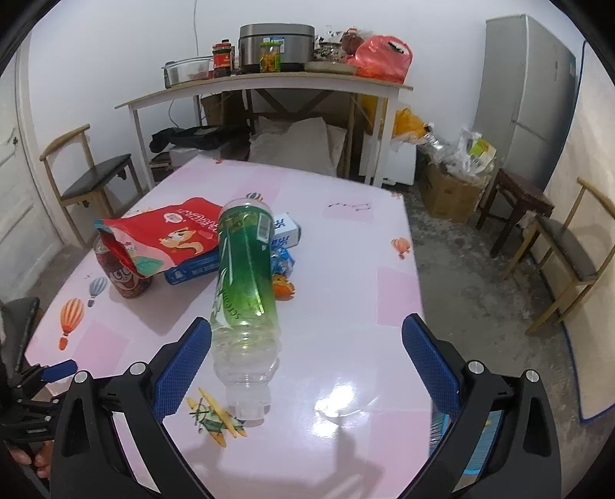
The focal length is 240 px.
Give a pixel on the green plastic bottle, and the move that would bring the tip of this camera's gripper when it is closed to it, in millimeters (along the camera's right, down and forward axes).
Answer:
[246,276], offset (-56, -15, 87)

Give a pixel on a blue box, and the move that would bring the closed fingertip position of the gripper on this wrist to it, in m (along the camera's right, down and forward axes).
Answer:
[200,268], offset (-0.143, -0.017, 0.171)

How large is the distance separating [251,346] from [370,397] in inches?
5.18

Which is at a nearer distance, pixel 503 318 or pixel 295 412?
pixel 295 412

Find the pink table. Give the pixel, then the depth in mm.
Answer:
(346, 238), 379 mm

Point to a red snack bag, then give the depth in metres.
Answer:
[168, 234], 0.274 metres

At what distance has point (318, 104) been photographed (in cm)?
140.9

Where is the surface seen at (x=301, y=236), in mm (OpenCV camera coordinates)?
(-6, -28, 379)

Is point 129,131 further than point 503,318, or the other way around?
point 129,131

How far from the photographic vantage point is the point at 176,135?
93.3 centimetres

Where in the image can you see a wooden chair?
(568,253)

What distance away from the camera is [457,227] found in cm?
123.0

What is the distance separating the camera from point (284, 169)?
57.3 cm

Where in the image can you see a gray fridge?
(527, 100)

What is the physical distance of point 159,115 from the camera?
106.9 cm

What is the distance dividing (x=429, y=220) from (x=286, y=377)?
1324 mm

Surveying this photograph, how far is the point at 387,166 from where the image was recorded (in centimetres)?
141.4

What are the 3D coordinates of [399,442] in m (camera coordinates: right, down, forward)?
(0.093, 0.185, 0.163)

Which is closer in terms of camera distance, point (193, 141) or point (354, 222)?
point (354, 222)

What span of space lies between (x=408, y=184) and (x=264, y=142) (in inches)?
39.89

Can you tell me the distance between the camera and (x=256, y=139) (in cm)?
104.6

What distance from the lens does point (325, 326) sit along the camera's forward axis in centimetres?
26.4

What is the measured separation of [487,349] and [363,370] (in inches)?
32.66
